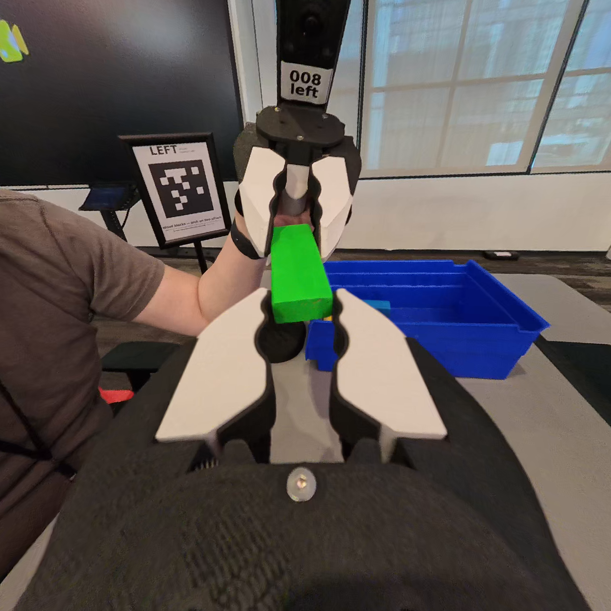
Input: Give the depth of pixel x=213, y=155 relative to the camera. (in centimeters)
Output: The depth is 79.8 cm.
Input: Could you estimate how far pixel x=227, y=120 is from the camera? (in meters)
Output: 1.191 m, roughly.
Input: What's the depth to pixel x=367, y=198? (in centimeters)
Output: Looks like 265.0 cm.
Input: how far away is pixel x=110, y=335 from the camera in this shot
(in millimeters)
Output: Looks like 1762 mm.
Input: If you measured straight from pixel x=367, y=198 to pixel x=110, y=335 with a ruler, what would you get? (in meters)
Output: Around 2.535 m, point to point.
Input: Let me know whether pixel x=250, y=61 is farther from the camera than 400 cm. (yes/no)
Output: no
